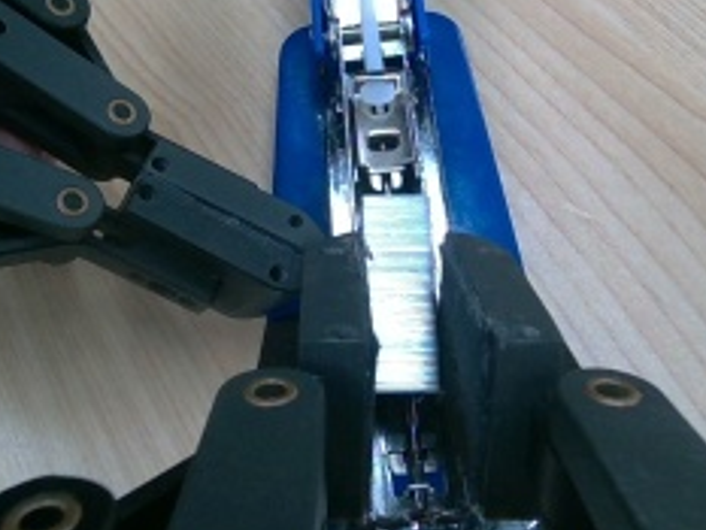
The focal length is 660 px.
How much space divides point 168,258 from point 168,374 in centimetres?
4.2

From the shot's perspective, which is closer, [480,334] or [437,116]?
[480,334]

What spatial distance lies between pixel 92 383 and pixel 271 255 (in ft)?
0.199

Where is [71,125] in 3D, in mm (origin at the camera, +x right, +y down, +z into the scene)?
(-49, -24, 114)

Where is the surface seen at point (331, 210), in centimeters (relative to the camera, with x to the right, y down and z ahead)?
(-0.4, -1.1, 13.8)

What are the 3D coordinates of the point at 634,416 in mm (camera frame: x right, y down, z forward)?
(28, 15, 65)

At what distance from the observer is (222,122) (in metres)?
0.177

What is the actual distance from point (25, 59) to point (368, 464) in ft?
0.284

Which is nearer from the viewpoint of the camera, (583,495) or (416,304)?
(583,495)

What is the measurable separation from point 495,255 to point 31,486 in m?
0.062

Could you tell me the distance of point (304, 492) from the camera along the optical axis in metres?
0.056

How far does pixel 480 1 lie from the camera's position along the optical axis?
0.619 ft

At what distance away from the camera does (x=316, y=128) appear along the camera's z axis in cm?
16.1

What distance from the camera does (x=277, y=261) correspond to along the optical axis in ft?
0.396

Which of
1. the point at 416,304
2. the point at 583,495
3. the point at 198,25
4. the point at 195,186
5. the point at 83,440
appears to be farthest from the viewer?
the point at 198,25

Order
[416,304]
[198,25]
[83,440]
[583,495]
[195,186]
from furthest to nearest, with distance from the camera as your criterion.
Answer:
[198,25] > [83,440] > [195,186] > [416,304] > [583,495]

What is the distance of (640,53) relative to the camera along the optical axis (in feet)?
0.580

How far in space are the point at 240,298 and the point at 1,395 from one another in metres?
0.068

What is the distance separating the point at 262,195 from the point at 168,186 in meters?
0.017

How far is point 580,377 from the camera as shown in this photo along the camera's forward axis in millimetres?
71

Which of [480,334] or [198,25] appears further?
[198,25]

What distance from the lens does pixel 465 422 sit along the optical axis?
0.269 feet

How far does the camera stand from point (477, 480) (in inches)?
3.09
